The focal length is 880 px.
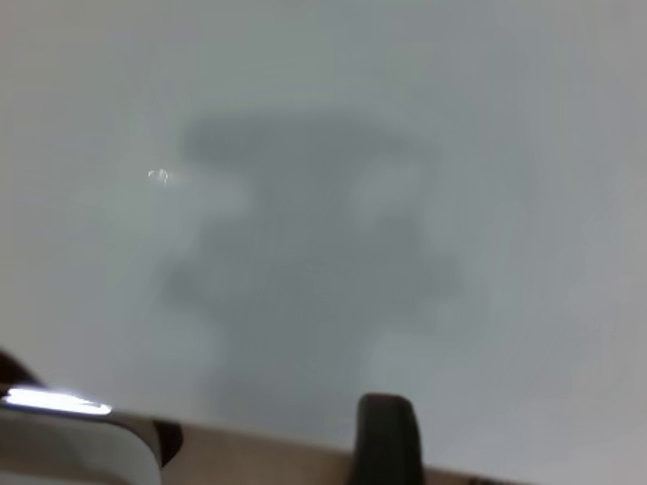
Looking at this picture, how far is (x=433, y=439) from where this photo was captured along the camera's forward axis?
0.522 m

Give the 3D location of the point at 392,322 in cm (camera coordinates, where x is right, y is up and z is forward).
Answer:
(4.0, -4.6, 51.1)

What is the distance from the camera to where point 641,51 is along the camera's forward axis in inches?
20.45

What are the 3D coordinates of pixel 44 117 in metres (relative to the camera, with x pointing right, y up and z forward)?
(-0.150, 0.067, 0.469)

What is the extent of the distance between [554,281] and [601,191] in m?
0.059

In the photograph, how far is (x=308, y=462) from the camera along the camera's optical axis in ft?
4.019

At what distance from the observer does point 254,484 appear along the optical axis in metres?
1.234

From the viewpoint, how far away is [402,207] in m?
0.506

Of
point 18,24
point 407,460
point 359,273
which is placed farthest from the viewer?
point 359,273

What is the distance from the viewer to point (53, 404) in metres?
0.491

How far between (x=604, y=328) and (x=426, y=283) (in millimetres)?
110

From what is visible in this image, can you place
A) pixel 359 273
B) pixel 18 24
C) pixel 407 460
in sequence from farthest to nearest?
pixel 359 273 → pixel 18 24 → pixel 407 460

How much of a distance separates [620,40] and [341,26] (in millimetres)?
162

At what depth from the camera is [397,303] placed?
0.511 meters

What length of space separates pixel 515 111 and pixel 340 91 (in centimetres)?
10.2

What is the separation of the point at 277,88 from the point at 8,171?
0.152 metres

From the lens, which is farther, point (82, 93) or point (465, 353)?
point (465, 353)

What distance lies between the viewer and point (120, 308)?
0.486m

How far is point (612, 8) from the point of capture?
51.4cm

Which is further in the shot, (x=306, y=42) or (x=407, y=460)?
(x=306, y=42)

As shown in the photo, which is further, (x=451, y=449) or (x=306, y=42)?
(x=451, y=449)

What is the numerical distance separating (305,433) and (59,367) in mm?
142

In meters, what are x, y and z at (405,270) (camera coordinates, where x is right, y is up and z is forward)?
(0.047, -0.016, 0.510)
